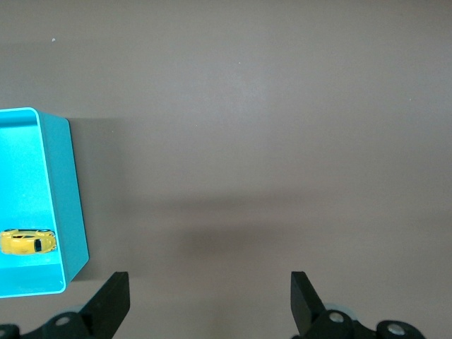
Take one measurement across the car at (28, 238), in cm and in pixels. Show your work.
Real size ≈ 4.8 cm
Opposite edges: (28, 229), (28, 254)
Size in the image = 254 - 229 = 25 px
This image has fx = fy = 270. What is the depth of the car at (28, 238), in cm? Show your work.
Depth = focal length * real size / size in the image = 270 * 4.8 / 25 = 51.8 cm
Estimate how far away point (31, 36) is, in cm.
51.0
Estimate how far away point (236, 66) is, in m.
0.520
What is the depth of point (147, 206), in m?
0.558
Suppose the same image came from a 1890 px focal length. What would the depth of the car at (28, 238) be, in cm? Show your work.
Depth = focal length * real size / size in the image = 1890 * 4.8 / 25 = 362.9 cm
